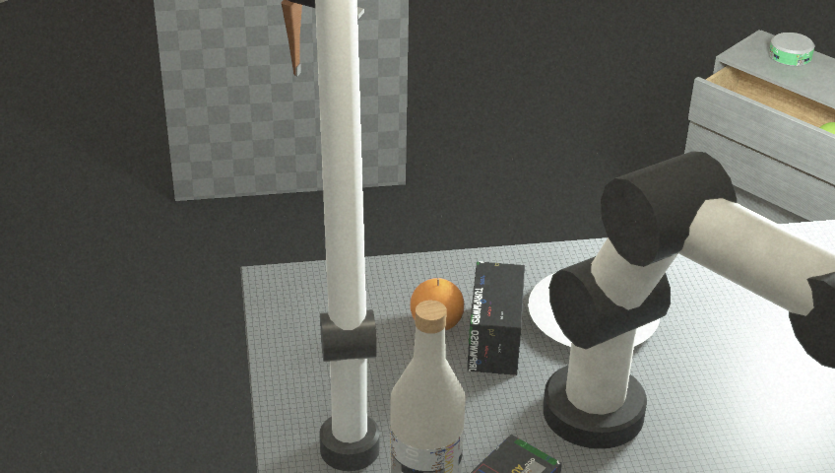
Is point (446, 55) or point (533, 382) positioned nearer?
point (533, 382)

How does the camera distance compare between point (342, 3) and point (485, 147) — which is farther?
point (485, 147)

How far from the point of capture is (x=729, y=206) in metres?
1.320

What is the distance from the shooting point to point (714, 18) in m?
3.965

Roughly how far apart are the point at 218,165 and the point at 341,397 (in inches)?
67.58

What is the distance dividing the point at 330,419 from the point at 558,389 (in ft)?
0.899

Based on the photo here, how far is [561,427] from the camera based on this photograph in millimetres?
1561

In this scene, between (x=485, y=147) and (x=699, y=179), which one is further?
(x=485, y=147)

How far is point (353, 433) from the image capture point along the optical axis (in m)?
1.505

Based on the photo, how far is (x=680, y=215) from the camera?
1304 millimetres

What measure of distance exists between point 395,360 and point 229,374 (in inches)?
42.08

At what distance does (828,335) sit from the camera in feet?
4.206

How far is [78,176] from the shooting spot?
323.3 cm

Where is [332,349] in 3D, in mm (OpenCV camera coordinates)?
(-90, 120, 1419)

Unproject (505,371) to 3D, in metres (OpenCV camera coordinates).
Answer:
(0.109, 0.167, 1.658)

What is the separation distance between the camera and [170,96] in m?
2.985

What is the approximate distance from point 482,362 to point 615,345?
0.699 ft
